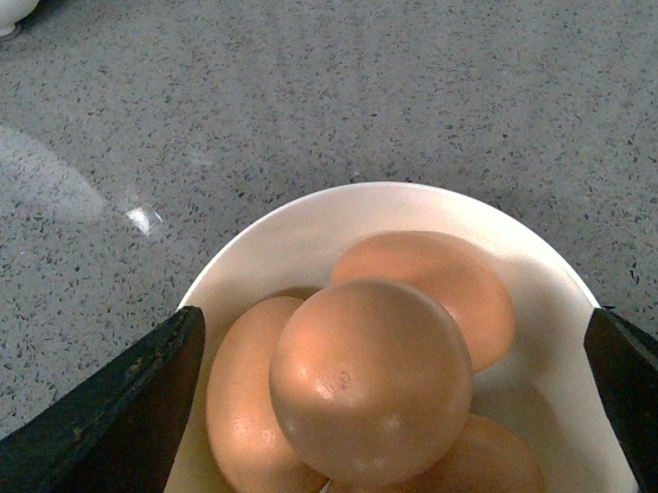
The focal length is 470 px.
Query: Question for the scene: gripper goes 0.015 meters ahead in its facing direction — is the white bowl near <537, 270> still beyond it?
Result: Yes
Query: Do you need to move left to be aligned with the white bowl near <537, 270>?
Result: No
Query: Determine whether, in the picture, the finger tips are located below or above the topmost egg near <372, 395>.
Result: Above
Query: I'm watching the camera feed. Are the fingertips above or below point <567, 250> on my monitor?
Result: Below
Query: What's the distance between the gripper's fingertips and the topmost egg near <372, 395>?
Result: About 2.1 centimeters
